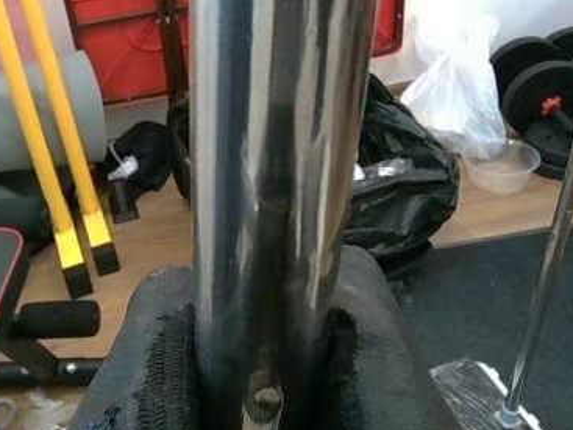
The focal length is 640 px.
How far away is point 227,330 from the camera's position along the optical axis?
0.070 m

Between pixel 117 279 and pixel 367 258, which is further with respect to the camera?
pixel 117 279

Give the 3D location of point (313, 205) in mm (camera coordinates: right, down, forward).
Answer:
(3, -1, 64)

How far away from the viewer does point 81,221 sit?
1460 millimetres

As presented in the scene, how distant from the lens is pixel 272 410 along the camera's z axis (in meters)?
0.072

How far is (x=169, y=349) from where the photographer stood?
7.5 centimetres

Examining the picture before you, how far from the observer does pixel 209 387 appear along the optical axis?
74 millimetres

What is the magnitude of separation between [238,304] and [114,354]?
0.019 m

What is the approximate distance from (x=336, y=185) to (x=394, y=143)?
1.257 meters

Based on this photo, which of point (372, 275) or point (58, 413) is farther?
point (58, 413)

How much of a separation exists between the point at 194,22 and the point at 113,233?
1452 millimetres

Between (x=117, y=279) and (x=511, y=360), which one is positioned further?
(x=117, y=279)

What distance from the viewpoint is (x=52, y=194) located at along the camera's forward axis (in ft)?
4.327

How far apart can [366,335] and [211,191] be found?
26 millimetres

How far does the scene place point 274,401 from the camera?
0.237 feet

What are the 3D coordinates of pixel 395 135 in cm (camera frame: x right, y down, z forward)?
(21.7, -16.2, 129.5)

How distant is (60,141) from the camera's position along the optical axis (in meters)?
1.335
